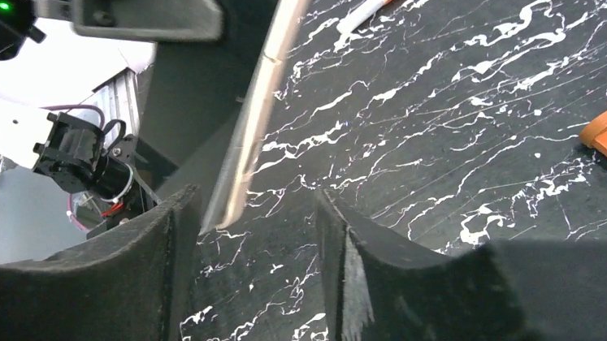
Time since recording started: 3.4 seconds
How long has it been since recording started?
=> It has been 3.4 seconds since recording started.
Estimate the left/right move needed to align the gripper with the point at x=372, y=2. No need to be exact.
=> 15 centimetres right
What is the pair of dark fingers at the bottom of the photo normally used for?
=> Gripping and holding objects
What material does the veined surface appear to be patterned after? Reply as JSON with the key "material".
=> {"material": "marble"}
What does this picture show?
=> A close-up from a robot's gripper shows its two dark fingers over a black surface with white veins, with a dark panel-like object in front and black machinery at the left.
